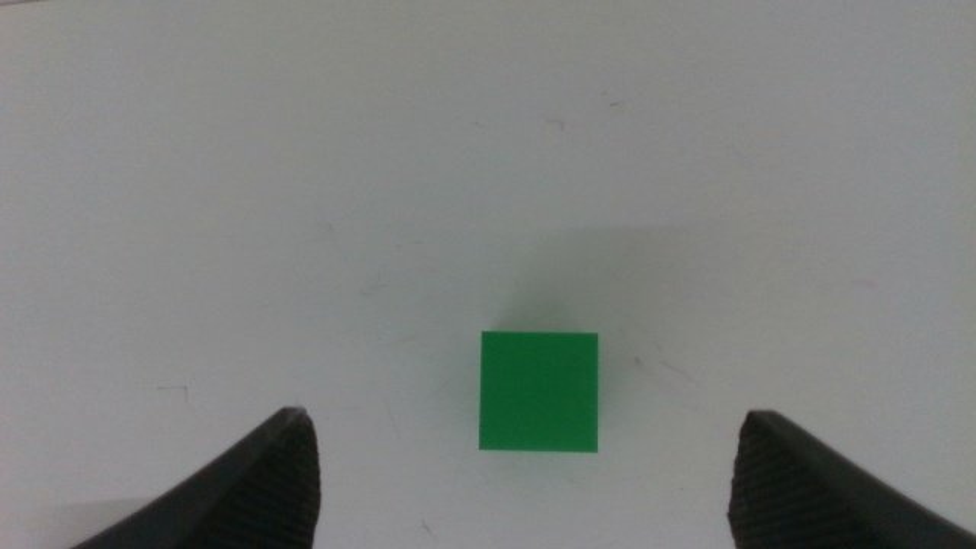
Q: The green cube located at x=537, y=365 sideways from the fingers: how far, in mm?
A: 13 mm to the right, roughly.
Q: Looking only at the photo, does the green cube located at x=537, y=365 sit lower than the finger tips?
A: No.
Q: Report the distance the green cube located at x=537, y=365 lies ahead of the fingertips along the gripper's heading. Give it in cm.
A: Something like 15.5 cm.
